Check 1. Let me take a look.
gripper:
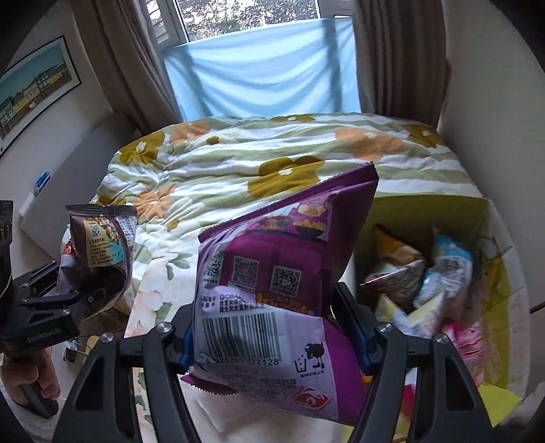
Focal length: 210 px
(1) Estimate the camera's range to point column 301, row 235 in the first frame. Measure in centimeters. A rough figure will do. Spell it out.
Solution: Eight centimetres
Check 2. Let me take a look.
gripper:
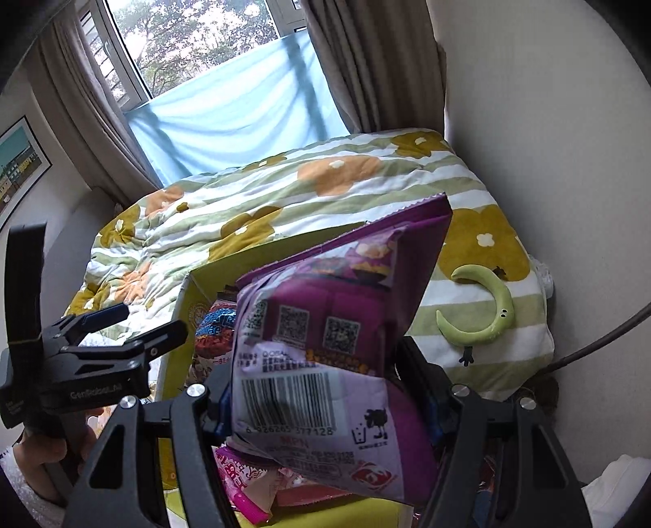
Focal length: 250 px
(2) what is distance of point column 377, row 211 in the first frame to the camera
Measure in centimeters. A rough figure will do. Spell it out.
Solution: Twenty-three centimetres
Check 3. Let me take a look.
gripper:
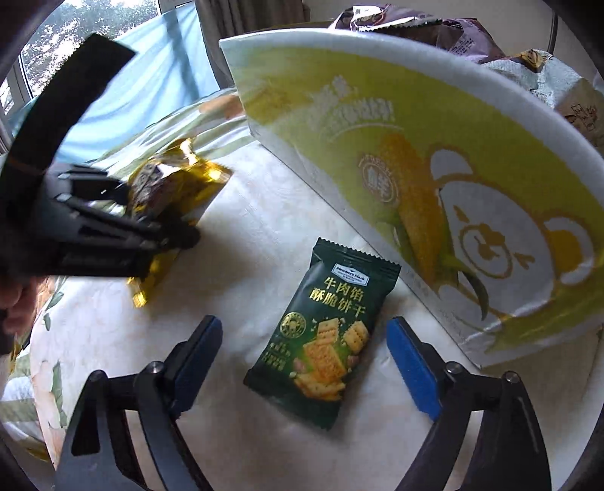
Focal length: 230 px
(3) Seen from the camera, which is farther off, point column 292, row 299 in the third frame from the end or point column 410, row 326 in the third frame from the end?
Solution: Point column 410, row 326 in the third frame from the end
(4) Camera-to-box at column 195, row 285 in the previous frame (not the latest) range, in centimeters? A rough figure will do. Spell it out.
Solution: Thirty centimetres
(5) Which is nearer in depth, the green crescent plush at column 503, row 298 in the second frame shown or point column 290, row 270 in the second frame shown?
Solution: Point column 290, row 270 in the second frame shown
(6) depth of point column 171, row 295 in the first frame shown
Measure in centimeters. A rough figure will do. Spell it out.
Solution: Thirty-three centimetres
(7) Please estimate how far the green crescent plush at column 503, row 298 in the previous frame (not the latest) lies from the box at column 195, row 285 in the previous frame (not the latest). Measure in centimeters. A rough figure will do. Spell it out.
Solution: Fifty-six centimetres
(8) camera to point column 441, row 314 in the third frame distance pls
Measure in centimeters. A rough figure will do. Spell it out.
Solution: Eleven centimetres
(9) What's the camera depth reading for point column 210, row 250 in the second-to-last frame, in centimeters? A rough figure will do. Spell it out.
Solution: Seventy-eight centimetres
